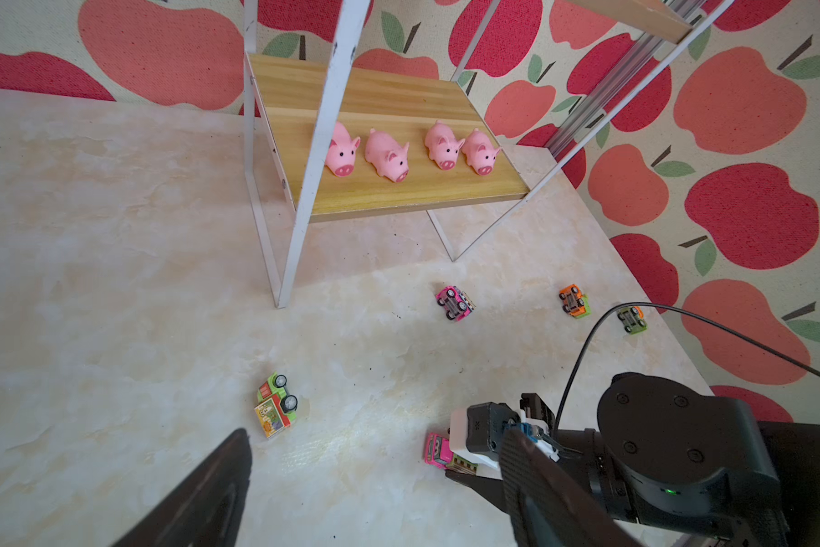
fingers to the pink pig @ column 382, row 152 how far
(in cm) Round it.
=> 24 cm
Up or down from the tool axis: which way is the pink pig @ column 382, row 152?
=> up
